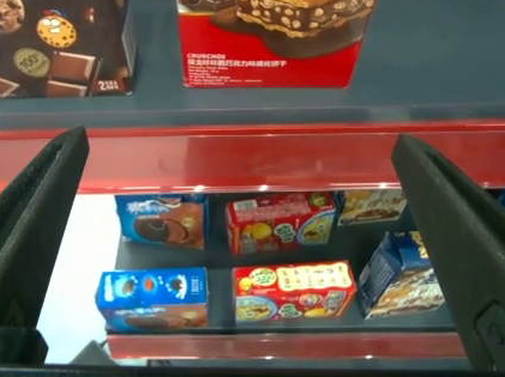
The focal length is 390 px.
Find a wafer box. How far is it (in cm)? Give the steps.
Position in the image: (276, 1)
Opposite edges: (179, 16), (368, 16)
Span in pixels = 368 - 179 = 189 px
Physical span ~ 8.9 cm
Distance from the camera = focal length * physical span / span in pixels = 390 * 8.9 / 189 = 18.4 cm
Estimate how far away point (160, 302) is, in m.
0.446
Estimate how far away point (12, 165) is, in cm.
21.4
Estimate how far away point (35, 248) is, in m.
0.091
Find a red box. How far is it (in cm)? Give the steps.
Position in the image: (276, 222)
Opposite edges: (227, 226), (334, 217)
Span in pixels = sqrt((334 - 227)**2 + (226 - 217)**2) = 107 px
Physical span ~ 14.4 cm
Distance from the camera = focal length * physical span / span in pixels = 390 * 14.4 / 107 = 52.5 cm
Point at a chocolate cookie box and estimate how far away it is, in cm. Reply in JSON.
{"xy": [29, 1], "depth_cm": 17.4}
